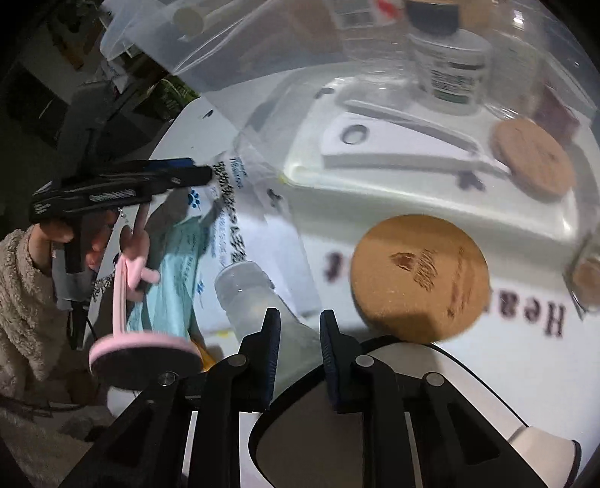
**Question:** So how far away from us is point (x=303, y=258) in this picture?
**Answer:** 16.4 centimetres

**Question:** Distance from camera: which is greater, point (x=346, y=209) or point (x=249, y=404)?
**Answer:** point (x=346, y=209)

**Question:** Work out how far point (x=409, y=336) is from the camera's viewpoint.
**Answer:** 12.6 centimetres

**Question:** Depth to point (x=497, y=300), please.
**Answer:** 11.4 centimetres

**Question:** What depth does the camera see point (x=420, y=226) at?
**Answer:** 14.9 centimetres

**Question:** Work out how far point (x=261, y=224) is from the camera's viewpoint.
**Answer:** 18.9 centimetres

